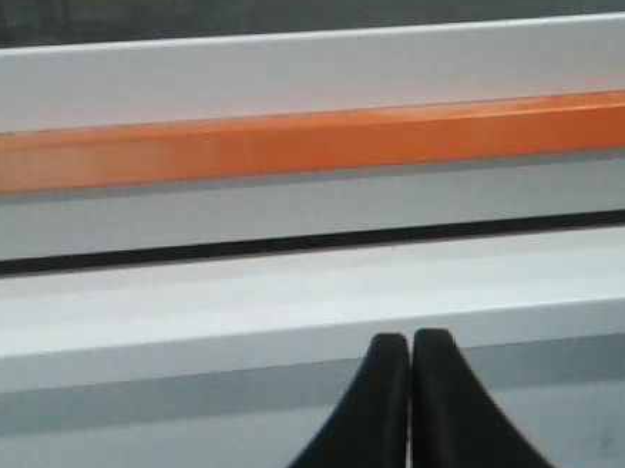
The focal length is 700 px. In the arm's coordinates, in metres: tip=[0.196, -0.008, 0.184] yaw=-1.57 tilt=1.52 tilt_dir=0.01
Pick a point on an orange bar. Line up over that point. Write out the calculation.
Orange bar: pixel (231, 147)
Spot straight below the gripper: below the picture
Offset right in the picture ≈ -0.078 m
Offset up in the picture ≈ 0.195 m
Picture right, in the arm's axes = (cos(yaw), sin(yaw)) = (cos(-1.57), sin(-1.57)) = (0.001, -1.000)
Picture up, in the arm's axes = (-sin(yaw), cos(yaw)) = (1.000, 0.001)
Move = offset right × picture right + offset up × picture up = -0.078 × (0.001, -1.000) + 0.195 × (1.000, 0.001) = (0.195, 0.078) m
New position = tip + move = (0.196, -0.008) + (0.195, 0.078) = (0.391, 0.070) m
Length of the move = √(0.195² + 0.078²) = 0.210 m
Lined up before the move (within 0.02 m)? 0.210 ≥ 0.02, so no
